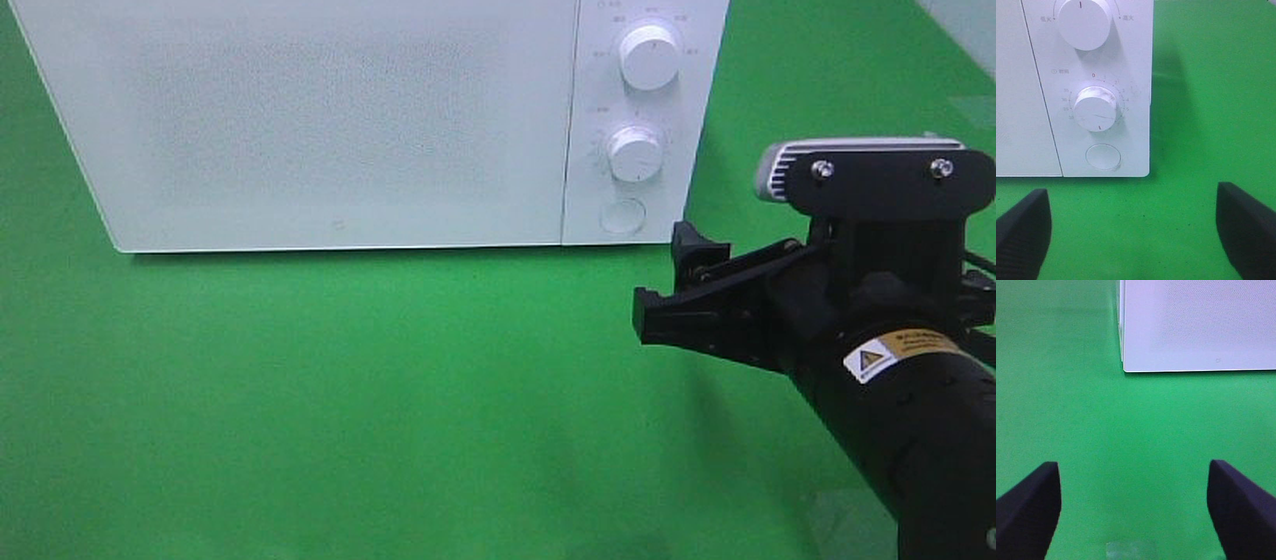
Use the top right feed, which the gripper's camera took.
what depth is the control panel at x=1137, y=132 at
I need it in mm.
274 mm, roughly.
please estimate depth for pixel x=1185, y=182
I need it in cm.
Pixel x=1185, y=182 sits about 32.8 cm away.
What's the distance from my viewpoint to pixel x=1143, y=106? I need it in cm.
25.6 cm or so.
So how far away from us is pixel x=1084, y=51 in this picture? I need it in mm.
226 mm from the camera.
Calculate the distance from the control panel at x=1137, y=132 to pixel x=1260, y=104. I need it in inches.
It comes to 10.4 in.
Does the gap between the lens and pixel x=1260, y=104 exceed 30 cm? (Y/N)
Y
